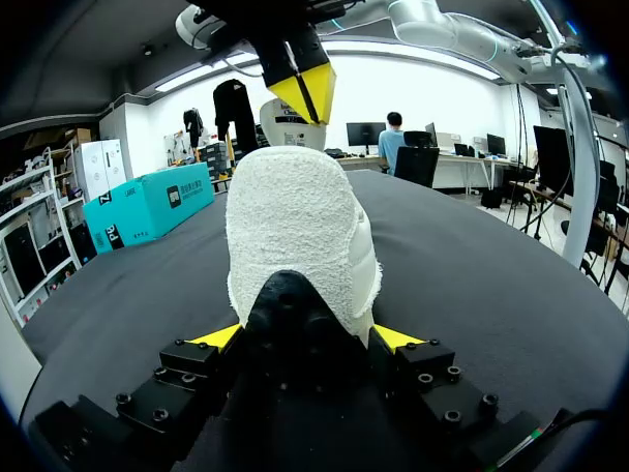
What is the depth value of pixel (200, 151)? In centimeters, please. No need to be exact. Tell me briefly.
Pixel (200, 151) appears at a camera distance of 253 cm.

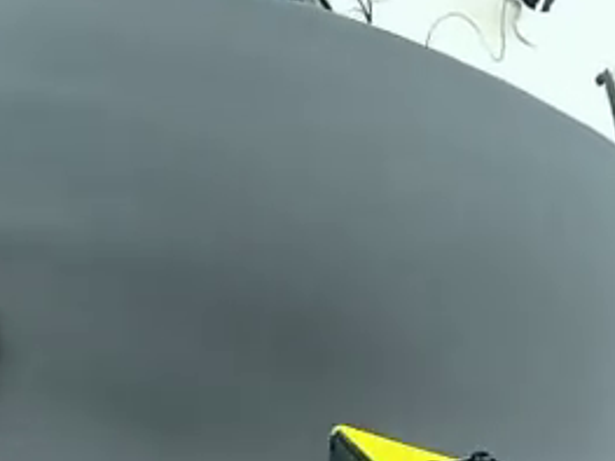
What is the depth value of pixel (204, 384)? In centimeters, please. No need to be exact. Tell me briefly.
Pixel (204, 384) appears at a camera distance of 26 cm.

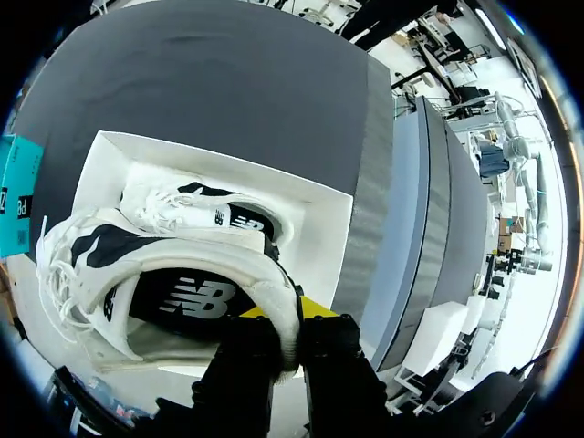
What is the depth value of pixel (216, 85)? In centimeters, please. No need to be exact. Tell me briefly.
Pixel (216, 85) appears at a camera distance of 31 cm.

